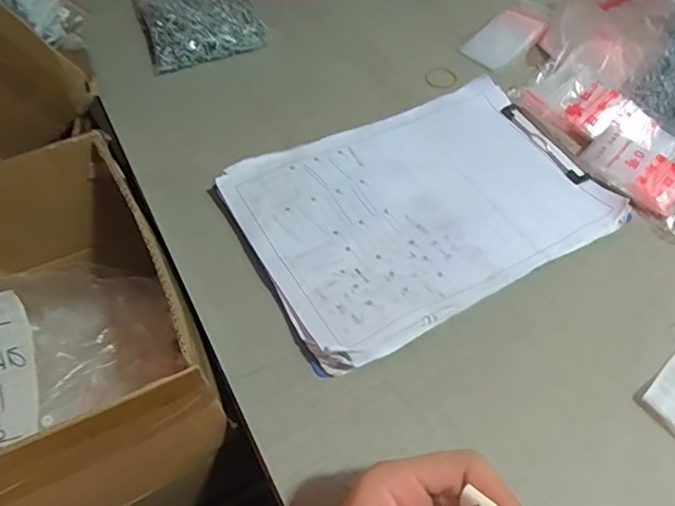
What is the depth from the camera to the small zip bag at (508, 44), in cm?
61.7
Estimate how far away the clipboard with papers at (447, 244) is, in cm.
47.4
